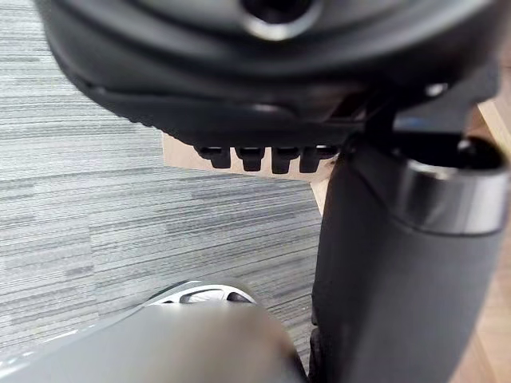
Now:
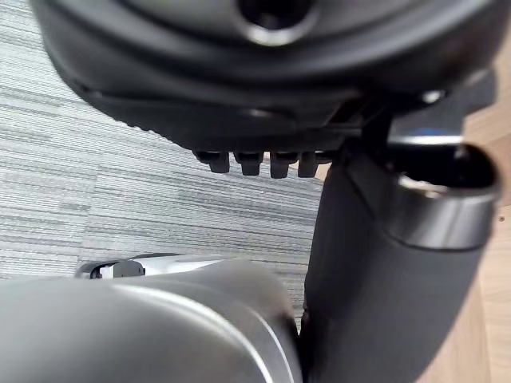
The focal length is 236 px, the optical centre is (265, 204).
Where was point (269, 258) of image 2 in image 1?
[262, 257]
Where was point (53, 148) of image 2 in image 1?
[41, 225]
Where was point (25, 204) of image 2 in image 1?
[33, 283]
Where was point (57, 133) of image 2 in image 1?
[39, 211]
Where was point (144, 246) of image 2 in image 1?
[152, 283]
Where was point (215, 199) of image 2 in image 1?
[200, 223]
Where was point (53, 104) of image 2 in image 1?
[27, 185]
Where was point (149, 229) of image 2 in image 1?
[152, 267]
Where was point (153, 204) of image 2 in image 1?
[148, 245]
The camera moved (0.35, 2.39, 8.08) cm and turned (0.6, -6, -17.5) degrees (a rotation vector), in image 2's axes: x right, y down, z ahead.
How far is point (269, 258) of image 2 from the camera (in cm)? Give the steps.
In image 1: (262, 257)
Lens distortion: small
Corrected for the turn = (262, 257) rotated by (-0.6, 6, 17.5) degrees = (270, 260)
Disparity in y = 260 - 258 = 2 px, too small to triangulate
Estimated depth ≈ 54.5 cm
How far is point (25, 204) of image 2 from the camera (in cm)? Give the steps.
In image 1: (33, 283)
Lens distortion: small
Corrected for the turn = (33, 283) rotated by (-0.6, 6, 17.5) degrees = (65, 215)
Disparity in x = 65 - 25 = 40 px
Pixels from centre = 65 - 265 = -200 px
Depth = (focal length * move right - pixels from centre * move ahead) / disparity = (236 * 0.35 - (-200) * 8.08) / 40 = (82.6 - (-1616)) / 40 = 1698.6 / 40 = 42.5 cm
